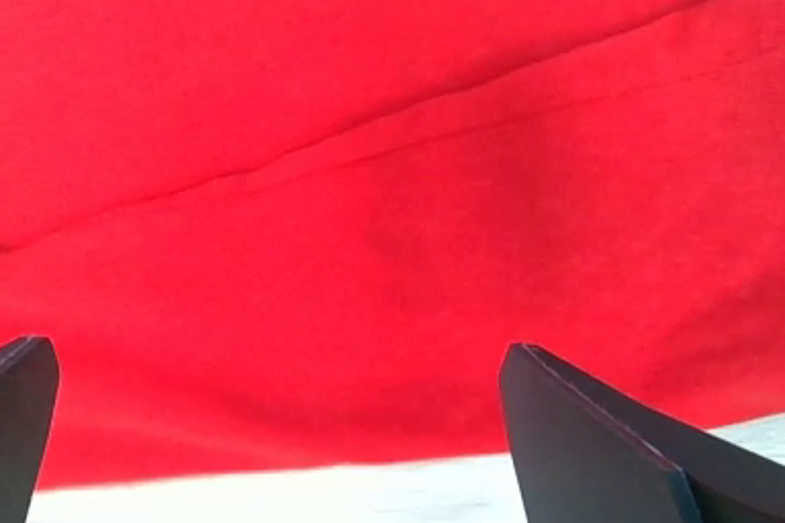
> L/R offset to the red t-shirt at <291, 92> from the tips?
Probably 0.4 cm to the right.
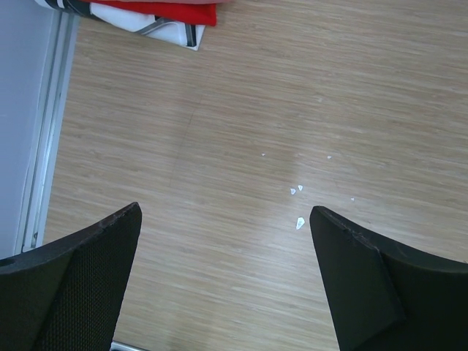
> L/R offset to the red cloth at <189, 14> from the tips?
Probably 4.8 cm to the left.
